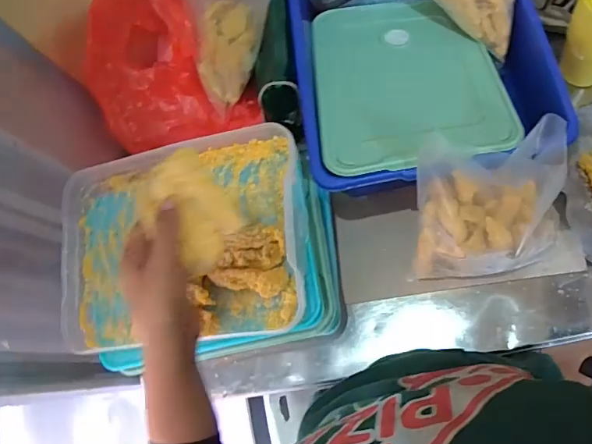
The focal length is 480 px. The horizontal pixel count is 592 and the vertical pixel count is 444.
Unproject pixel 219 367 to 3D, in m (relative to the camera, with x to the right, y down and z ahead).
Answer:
(-0.108, 0.185, 0.613)

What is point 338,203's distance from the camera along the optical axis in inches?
24.98

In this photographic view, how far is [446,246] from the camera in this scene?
1.691 feet

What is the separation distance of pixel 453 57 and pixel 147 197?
40.5 cm

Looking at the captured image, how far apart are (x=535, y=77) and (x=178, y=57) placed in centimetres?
46.4

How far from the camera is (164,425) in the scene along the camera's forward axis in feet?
1.105

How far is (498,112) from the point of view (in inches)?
19.77

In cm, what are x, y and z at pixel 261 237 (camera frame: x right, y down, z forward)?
(-3.5, 1.5, 48.3)

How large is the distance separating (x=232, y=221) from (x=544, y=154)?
300 millimetres

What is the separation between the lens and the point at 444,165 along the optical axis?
1.489ft

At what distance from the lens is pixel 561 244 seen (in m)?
0.535

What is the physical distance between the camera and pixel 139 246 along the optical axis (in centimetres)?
37.1

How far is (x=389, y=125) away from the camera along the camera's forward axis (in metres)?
0.540

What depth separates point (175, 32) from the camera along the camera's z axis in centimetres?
58.6

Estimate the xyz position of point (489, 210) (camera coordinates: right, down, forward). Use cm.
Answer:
(21.3, -1.7, 50.3)
